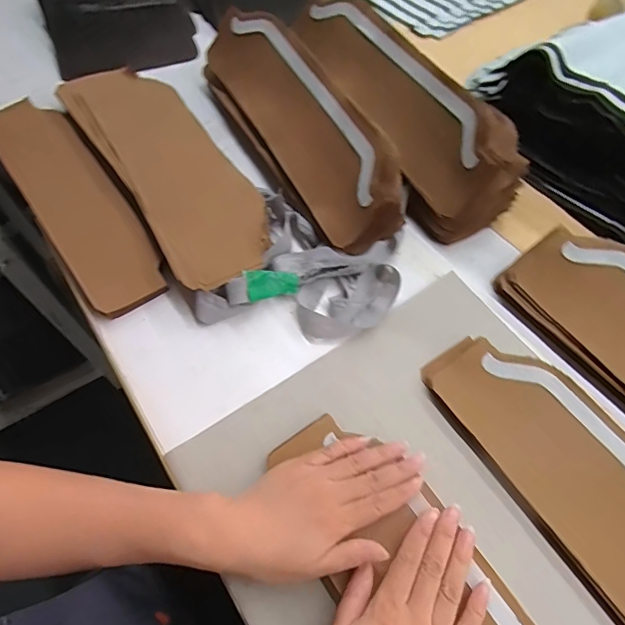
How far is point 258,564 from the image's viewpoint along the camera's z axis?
0.33m

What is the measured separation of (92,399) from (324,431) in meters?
0.87

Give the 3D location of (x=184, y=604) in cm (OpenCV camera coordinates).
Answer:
(-12.1, 27.5, 42.6)

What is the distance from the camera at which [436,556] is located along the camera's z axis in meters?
0.35

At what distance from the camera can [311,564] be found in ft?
1.10

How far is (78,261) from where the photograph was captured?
3.154 ft

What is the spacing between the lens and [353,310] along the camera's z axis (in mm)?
488

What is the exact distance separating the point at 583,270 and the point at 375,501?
0.32 m

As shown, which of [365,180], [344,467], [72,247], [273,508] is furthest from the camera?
[72,247]

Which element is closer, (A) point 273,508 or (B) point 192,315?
(A) point 273,508

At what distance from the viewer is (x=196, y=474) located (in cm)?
40.3

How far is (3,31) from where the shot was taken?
2.789ft

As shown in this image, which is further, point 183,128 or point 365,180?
point 183,128

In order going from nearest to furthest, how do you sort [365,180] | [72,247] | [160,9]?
[365,180] < [160,9] < [72,247]

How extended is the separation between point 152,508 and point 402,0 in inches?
37.10

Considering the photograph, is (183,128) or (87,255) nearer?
(183,128)

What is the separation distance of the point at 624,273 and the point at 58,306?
94.4 cm

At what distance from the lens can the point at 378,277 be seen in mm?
525

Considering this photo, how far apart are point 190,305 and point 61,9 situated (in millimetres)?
578

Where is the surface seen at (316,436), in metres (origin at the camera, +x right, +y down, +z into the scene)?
(0.004, 0.112, 0.409)

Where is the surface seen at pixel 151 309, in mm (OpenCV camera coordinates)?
(-175, -4, 493)

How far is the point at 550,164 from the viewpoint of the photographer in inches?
21.98

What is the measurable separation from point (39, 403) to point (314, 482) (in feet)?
3.04
